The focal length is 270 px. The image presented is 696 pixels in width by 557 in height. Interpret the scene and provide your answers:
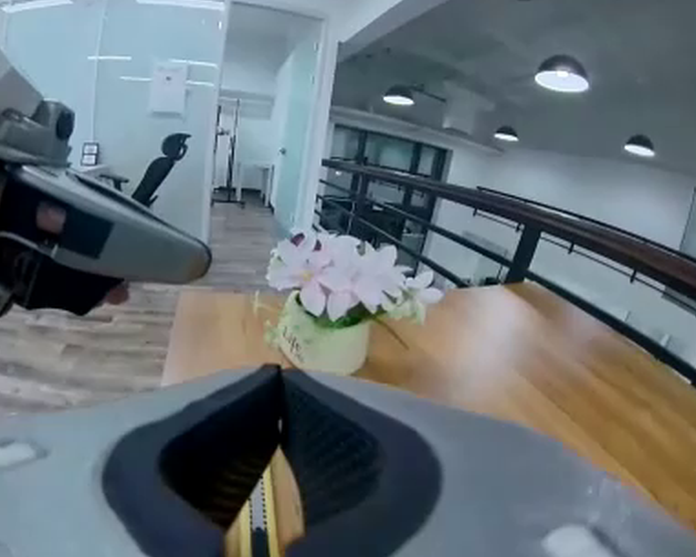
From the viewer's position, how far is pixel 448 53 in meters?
3.977

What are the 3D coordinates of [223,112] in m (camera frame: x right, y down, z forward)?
(-2.050, -2.870, 3.853)

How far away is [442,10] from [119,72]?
13.246 ft

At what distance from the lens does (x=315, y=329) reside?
0.326 m

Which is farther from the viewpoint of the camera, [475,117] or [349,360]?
[475,117]

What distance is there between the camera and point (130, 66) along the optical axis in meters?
1.402

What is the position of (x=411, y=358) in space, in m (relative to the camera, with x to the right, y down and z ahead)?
(0.099, 0.123, 0.434)

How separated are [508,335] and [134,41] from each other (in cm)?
301.7

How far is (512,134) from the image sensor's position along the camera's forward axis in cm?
535.6

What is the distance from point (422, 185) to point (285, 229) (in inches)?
75.96

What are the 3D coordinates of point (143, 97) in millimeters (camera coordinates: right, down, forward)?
(-1674, -1517, 1577)

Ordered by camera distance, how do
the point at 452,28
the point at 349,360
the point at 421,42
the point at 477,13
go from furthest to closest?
the point at 421,42 → the point at 452,28 → the point at 477,13 → the point at 349,360

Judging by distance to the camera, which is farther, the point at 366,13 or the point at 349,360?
the point at 366,13

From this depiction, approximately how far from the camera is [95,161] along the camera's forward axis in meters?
1.584

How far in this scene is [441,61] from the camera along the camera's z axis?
14.108ft

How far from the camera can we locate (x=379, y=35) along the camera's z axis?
1820mm

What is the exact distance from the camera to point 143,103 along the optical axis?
1.598 m

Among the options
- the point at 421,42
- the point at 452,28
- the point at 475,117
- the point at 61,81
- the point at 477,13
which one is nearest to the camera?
the point at 61,81

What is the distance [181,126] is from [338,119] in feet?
12.835

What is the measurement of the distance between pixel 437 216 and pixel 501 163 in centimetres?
204.3

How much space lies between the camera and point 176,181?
2030 mm

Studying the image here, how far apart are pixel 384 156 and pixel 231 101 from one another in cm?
353.7

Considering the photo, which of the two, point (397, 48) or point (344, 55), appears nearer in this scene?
point (344, 55)
